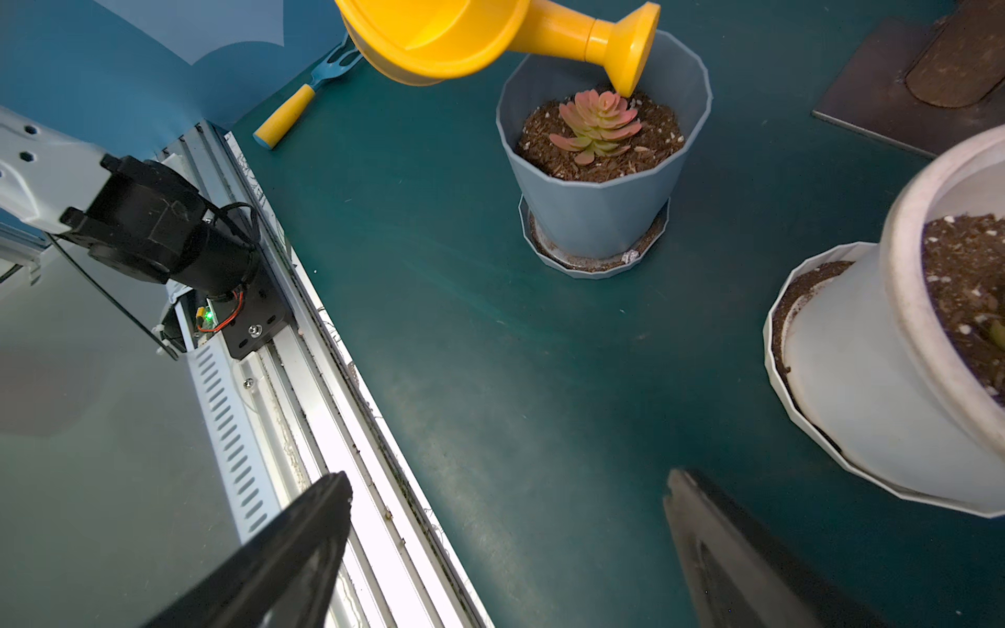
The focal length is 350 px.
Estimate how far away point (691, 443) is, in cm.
26.5
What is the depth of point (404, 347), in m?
0.341
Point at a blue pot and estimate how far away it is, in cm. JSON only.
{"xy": [599, 213], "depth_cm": 23.8}
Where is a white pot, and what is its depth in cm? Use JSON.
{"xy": [869, 408], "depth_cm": 19.4}
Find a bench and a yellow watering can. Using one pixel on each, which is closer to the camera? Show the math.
Bench: pixel (490, 381), depth ≈ 31.2 cm
Yellow watering can: pixel (434, 37), depth ≈ 16.8 cm
Depths: 16.8 < 31.2
Closer: yellow watering can
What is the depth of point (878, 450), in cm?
20.8
